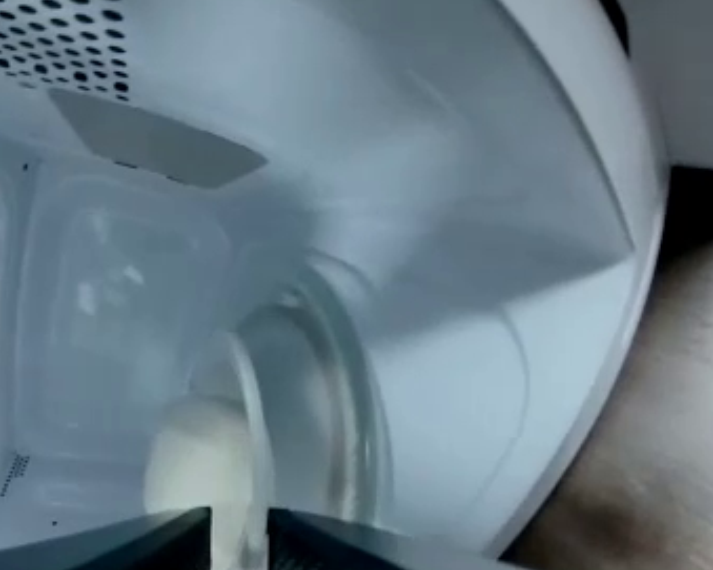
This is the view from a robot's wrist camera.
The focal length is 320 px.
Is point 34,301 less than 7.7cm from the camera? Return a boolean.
False
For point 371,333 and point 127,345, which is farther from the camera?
Point 127,345
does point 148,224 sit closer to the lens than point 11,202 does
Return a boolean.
False
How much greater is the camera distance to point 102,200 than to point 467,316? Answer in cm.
10.0cm
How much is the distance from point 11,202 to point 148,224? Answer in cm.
10.5cm
